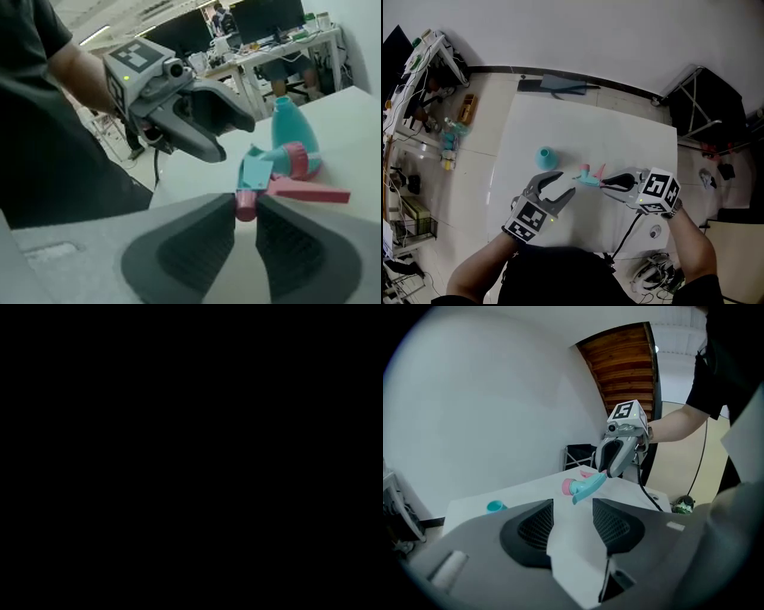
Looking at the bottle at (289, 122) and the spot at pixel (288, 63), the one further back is the spot at pixel (288, 63).
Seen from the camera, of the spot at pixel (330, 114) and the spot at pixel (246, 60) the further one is the spot at pixel (246, 60).
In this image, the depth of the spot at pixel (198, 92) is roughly 246 millimetres.
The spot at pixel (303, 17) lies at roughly 1005 millimetres from the camera.
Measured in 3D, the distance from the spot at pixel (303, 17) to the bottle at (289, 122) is 1514 millimetres.
